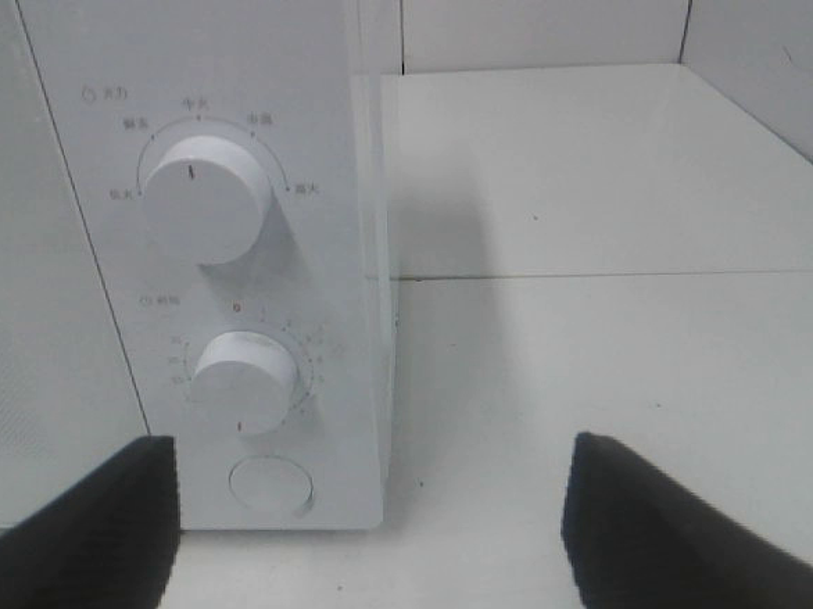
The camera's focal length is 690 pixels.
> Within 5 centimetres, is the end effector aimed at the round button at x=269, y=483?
No.
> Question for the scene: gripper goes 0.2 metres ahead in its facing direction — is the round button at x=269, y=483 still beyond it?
No.
